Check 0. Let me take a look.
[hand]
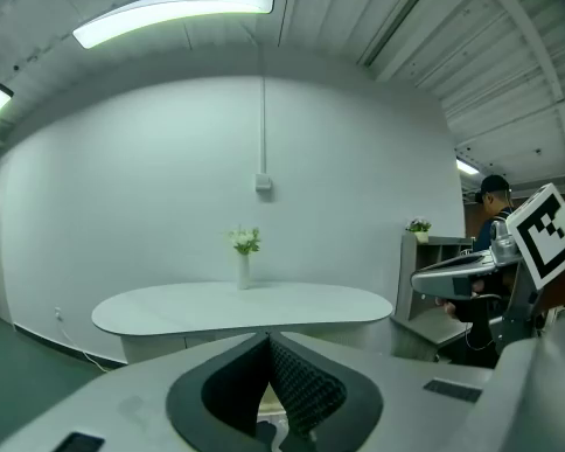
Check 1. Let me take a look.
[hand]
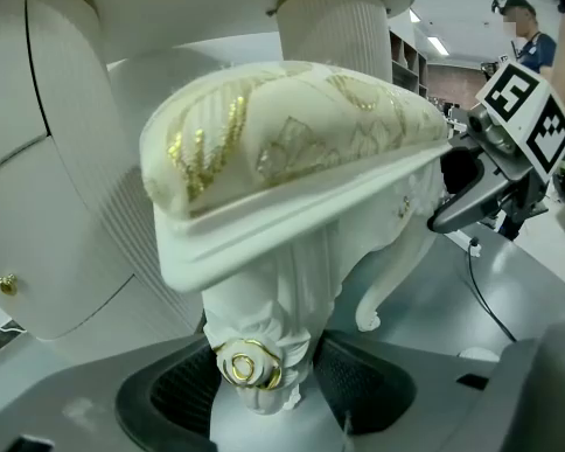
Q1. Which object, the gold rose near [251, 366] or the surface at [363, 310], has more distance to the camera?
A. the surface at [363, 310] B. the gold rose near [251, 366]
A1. A

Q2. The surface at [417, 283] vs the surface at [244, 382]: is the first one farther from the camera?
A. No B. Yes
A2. B

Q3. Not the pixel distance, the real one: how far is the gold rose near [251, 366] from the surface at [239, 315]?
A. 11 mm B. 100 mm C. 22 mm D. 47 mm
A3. C

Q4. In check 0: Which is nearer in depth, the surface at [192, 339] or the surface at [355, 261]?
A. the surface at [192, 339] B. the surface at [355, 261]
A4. A

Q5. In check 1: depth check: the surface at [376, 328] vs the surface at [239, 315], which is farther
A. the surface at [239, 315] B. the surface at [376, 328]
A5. B

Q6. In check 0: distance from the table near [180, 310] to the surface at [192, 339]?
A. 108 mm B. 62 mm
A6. A

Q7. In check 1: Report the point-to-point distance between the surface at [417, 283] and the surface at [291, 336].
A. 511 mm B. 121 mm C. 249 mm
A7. A

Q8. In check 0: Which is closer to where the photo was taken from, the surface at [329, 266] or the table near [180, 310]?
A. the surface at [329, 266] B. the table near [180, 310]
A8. B

